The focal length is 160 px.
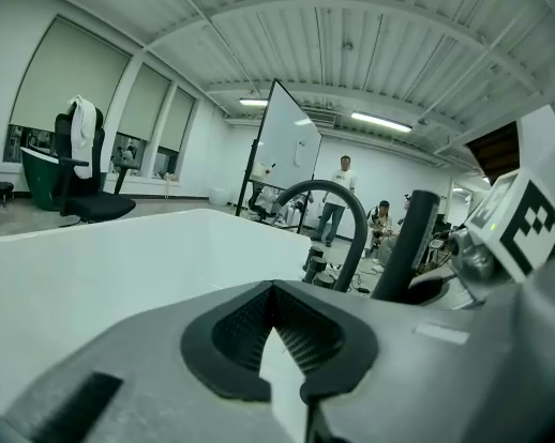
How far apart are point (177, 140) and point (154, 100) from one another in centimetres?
106.7

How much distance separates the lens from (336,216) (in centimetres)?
303.0

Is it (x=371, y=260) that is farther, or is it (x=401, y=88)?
(x=371, y=260)

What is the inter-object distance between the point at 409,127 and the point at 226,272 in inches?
141.75

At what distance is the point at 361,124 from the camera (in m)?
3.216

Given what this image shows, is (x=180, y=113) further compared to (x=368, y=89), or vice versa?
(x=180, y=113)

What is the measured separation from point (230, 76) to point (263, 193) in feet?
8.302

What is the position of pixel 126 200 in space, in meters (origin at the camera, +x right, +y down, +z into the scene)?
(-1.289, -0.149, 1.059)

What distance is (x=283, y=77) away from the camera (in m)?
2.278

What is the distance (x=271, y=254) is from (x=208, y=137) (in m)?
4.003

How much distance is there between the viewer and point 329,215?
10.091 ft

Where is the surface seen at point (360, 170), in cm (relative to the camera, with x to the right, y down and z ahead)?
(208.4, -123.1, 367.9)

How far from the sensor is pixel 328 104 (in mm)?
2841

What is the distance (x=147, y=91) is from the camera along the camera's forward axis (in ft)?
6.246

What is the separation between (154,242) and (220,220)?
466 millimetres

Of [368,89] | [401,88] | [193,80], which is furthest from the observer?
[193,80]

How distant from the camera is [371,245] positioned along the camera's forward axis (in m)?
2.905

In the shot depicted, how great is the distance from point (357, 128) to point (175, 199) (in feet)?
15.987

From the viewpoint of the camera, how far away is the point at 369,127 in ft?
10.688

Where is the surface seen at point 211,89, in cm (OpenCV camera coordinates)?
(-146.6, -296.5, 276.0)

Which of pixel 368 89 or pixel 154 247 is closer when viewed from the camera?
pixel 154 247

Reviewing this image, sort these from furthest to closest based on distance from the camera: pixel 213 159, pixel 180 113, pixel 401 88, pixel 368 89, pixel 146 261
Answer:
pixel 213 159 → pixel 180 113 → pixel 368 89 → pixel 401 88 → pixel 146 261

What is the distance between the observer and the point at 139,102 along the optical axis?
74.42 inches
